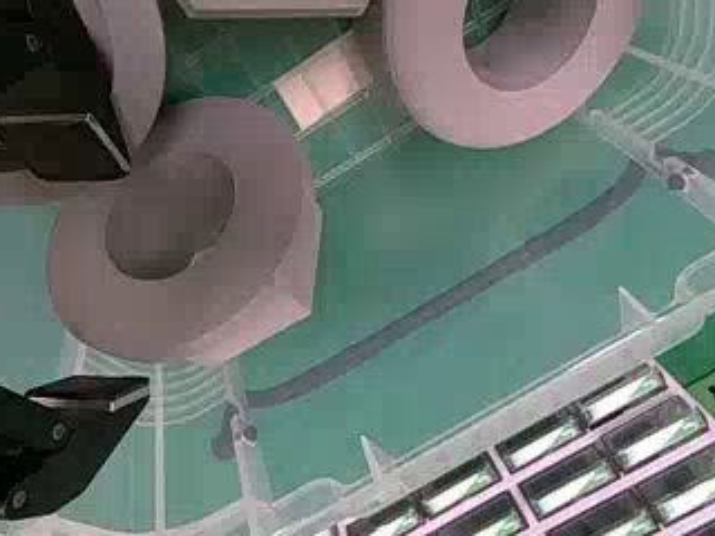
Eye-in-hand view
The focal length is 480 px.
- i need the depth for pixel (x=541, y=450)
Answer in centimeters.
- It's about 41.7 cm away.
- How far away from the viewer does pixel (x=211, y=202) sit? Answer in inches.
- Its depth is about 6.7 in.
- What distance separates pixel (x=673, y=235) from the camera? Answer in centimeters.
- Depth: 15.4 cm.
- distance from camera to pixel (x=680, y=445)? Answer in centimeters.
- I'd estimate 37.1 cm.
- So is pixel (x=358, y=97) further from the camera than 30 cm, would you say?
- no
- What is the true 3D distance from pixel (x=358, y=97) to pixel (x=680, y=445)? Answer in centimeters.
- I'd say 36.6 cm.
